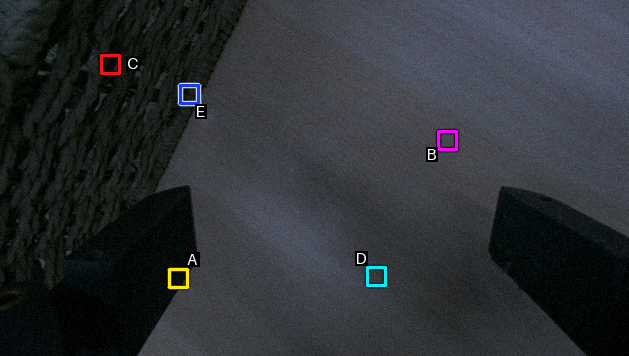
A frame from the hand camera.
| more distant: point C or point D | point D |
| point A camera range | 8 centimetres |
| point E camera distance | 13 centimetres |
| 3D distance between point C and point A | 6 centimetres |
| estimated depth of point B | 11 centimetres |
